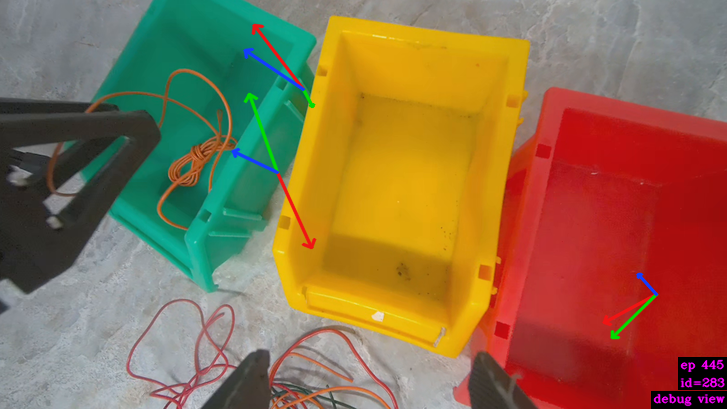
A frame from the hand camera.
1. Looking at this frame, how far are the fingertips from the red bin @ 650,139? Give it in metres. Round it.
0.19
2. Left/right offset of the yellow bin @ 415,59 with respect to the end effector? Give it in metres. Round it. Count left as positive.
-0.03
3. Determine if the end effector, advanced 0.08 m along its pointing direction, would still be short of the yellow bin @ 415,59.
Yes.
